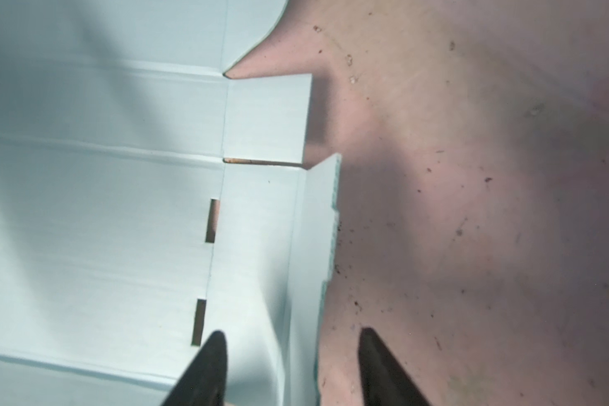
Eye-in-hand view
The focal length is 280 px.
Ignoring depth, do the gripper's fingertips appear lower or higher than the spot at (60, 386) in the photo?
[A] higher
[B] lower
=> A
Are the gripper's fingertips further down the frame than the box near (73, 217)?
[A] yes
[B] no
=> A
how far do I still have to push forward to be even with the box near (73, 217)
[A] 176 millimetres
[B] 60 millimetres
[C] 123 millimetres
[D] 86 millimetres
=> B
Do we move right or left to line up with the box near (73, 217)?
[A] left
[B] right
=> A
